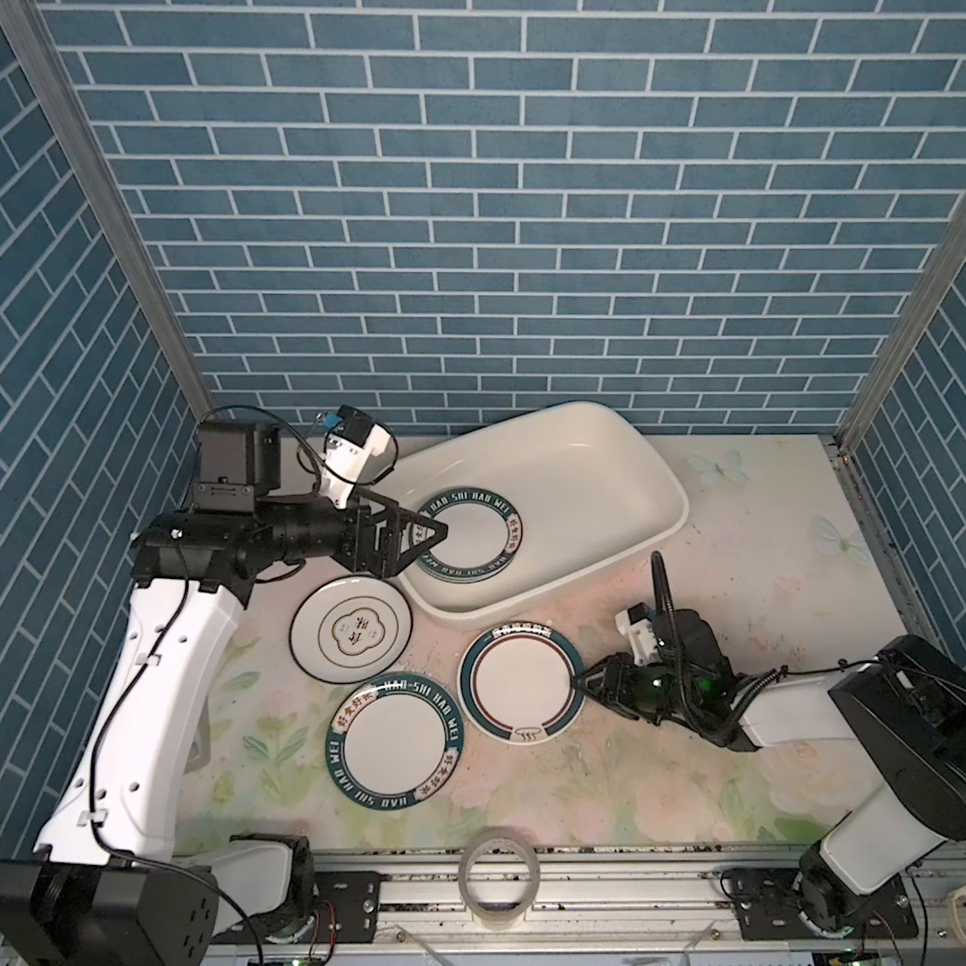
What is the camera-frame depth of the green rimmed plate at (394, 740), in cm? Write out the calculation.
Edges: (346, 692), (442, 787)
Real size ~ 18.0 cm
Size in pixels = sqrt((442 - 346)**2 + (787 - 692)**2) = 135 px
Focal length ~ 660 px
Distance from the camera = focal length * real size / size in pixels = 660 * 18.0 / 135 = 88.0 cm
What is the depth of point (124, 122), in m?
0.842
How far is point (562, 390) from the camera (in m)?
1.185
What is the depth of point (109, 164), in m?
0.881
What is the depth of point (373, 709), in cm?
90.2
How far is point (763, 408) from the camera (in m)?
1.225
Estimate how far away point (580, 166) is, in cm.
88.4
